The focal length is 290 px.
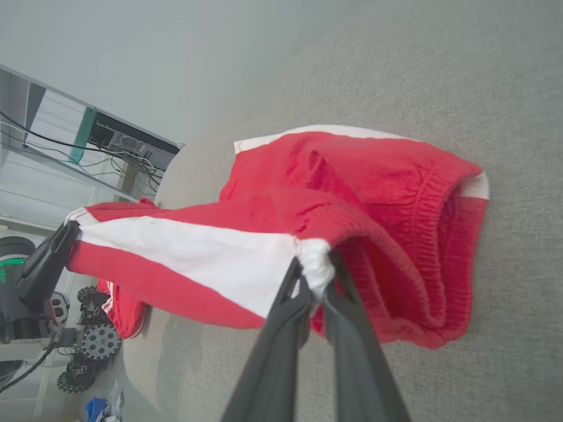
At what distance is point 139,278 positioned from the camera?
8.82 inches

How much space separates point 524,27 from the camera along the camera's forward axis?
173mm

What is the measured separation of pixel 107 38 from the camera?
0.69m

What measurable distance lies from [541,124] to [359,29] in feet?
0.71

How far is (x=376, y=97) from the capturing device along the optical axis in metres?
0.26

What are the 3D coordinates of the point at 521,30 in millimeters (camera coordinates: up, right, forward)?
(118, 155, 174)

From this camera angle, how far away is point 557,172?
0.420ft

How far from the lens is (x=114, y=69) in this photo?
762 mm

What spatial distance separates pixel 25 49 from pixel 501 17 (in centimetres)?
96.1

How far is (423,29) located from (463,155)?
0.484ft

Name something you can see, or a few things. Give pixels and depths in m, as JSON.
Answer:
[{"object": "waistband", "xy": [431, 247], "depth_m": 0.138}]

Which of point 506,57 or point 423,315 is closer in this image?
point 423,315

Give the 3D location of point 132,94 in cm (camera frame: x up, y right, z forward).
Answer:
(31.0, -39.4, 83.0)

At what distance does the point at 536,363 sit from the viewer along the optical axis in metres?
0.11

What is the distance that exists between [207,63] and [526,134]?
2.300 ft

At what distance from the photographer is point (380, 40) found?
0.29 metres

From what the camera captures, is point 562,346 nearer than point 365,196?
Yes

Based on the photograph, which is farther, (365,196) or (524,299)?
(365,196)
